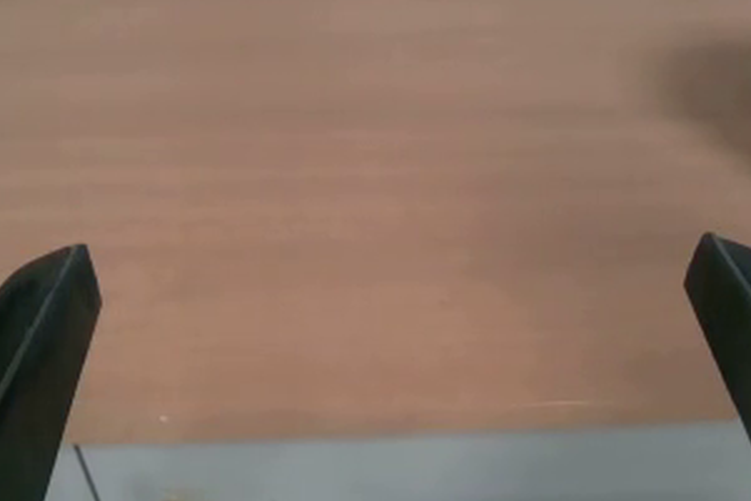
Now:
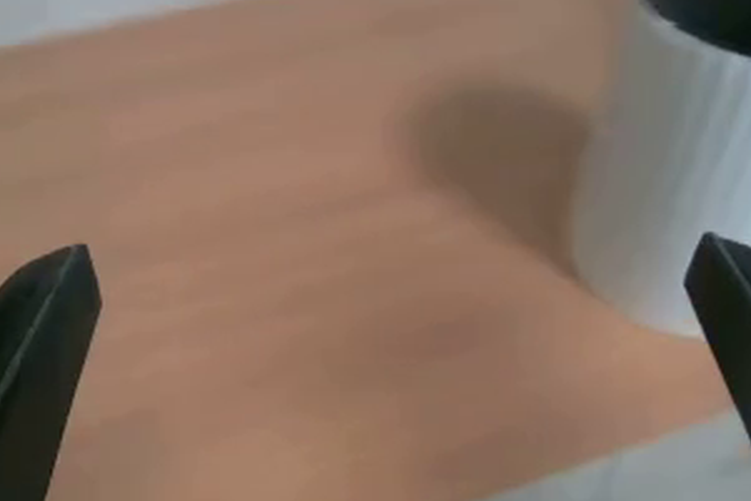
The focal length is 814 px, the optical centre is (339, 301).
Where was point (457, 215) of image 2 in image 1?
[701, 145]
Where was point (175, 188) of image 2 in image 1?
[396, 69]
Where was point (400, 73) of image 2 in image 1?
[655, 20]
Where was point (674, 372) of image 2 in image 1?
out of view
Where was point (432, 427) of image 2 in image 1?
[638, 324]
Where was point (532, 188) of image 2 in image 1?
out of view
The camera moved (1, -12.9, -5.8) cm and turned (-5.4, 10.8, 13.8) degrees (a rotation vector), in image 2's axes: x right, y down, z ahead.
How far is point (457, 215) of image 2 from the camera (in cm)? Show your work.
Match in image 1: (701, 145)
Lens distortion: small
Without the rotation = (701, 145) rotated by (5.4, -10.8, -13.8) degrees = (484, 14)
Parallax in y = 14 − 215 = -201 px
Pixels from centre = 14 − 301 = -287 px
Depth = (focal length × move down − pixels from centre × move ahead) ÷ parallax = (814 × (-12.9) − (-287) × (-5.8)) ÷ (-201) = (-10500.6 − 1664.6) ÷ (-201) = -12165.2 ÷ (-201) = 60.5 cm
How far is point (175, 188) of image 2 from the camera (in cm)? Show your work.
Match in image 1: (396, 69)
Lens distortion: small
Without the rotation = (396, 69) rotated by (5.4, -10.8, -13.8) degrees = (173, -8)
Parallax in y = -8 − 188 = -196 px
Pixels from centre = -8 − 301 = -309 px
Depth = (focal length × move down − pixels from centre × move ahead) ÷ parallax = (814 × (-12.9) − (-309) × (-5.8)) ÷ (-196) = (-10500.6 − 1792.2) ÷ (-196) = -12292.8 ÷ (-196) = 62.7 cm
